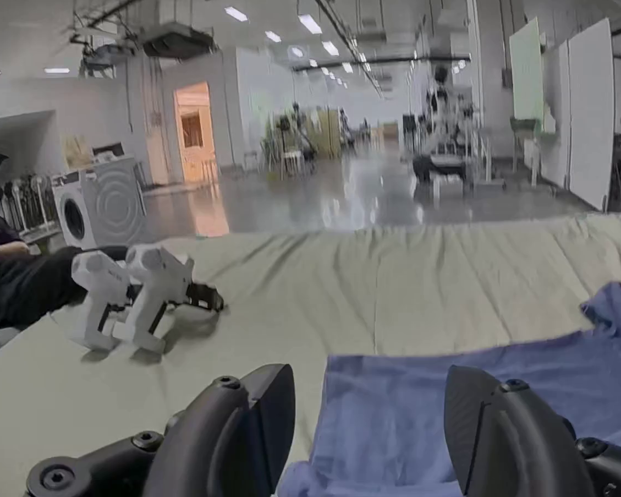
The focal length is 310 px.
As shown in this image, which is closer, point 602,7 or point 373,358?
point 373,358

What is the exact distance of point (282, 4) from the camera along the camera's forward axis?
558.6 cm

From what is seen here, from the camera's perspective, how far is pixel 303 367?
1.461 ft

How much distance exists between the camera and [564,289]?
0.481 metres

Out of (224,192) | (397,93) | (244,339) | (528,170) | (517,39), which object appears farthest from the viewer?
(397,93)

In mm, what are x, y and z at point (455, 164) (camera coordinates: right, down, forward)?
(1808, -1069, 3565)

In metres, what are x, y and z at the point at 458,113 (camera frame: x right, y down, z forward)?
(1.847, -1.748, 3.445)

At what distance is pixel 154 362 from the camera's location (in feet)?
1.624

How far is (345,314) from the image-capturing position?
0.560 m

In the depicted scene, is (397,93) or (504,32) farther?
(397,93)

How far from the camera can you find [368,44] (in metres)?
6.214

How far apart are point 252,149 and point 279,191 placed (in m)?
2.531

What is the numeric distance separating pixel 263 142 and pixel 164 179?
2.552 meters

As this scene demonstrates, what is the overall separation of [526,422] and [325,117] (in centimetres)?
695.3

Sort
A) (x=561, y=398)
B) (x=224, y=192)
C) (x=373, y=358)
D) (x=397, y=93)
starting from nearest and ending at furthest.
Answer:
(x=561, y=398), (x=373, y=358), (x=224, y=192), (x=397, y=93)

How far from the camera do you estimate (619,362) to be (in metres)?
0.278

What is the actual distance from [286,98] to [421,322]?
7.423 meters

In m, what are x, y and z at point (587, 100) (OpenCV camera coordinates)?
(2.577, -1.437, 1.932)

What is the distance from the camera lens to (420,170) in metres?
3.860

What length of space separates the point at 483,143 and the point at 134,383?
185.10 inches

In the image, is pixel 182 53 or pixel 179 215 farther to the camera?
pixel 182 53

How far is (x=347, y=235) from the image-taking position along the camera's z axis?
958mm

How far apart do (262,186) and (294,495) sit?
5.111 m
